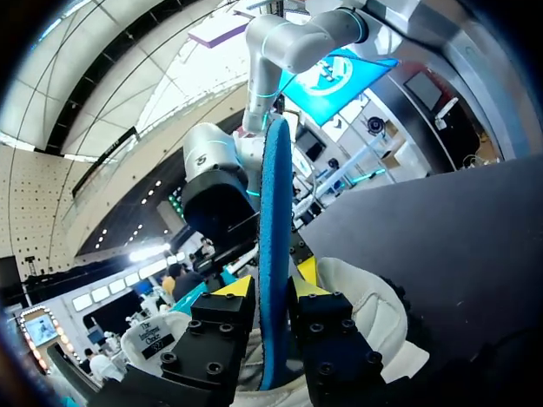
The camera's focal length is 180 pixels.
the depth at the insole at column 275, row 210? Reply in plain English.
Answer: The insole at column 275, row 210 sits about 8 cm away.
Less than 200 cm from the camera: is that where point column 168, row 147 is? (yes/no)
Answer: No.
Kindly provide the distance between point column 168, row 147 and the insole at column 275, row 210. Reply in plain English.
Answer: It's about 641 cm.
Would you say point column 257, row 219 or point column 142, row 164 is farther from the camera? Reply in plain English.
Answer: Looks like point column 142, row 164.
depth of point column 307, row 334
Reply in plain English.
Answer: It's roughly 6 cm from the lens.
